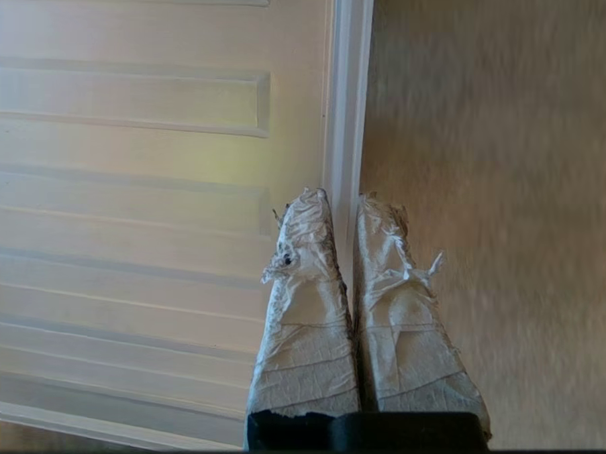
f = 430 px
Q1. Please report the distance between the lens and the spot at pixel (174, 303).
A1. 27.5 centimeters or so.

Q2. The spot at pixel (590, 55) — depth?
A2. Maybe 24.2 centimeters.

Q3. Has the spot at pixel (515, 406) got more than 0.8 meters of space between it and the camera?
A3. Nope

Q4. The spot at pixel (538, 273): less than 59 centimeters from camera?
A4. Yep

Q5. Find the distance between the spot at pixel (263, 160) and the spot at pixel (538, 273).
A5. Estimated: 20.1 centimeters.

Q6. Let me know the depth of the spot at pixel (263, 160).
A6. Estimated at 23.0 centimeters.

